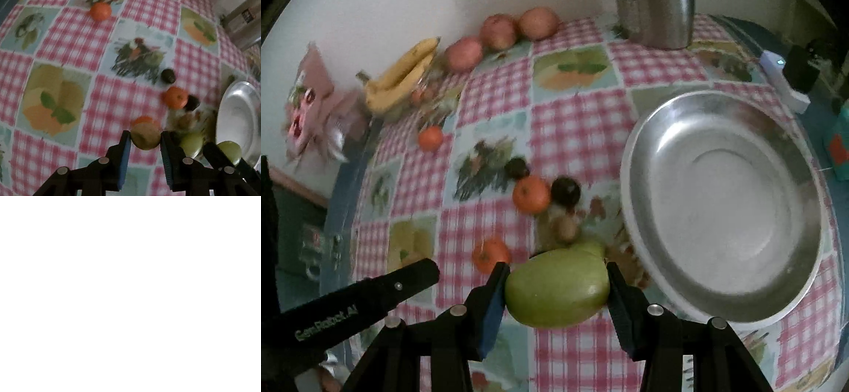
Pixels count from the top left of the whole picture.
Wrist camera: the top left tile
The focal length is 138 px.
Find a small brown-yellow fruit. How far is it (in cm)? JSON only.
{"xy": [146, 136], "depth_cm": 11.0}
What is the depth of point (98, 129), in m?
0.189
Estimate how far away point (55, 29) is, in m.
0.191
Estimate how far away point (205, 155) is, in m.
0.132
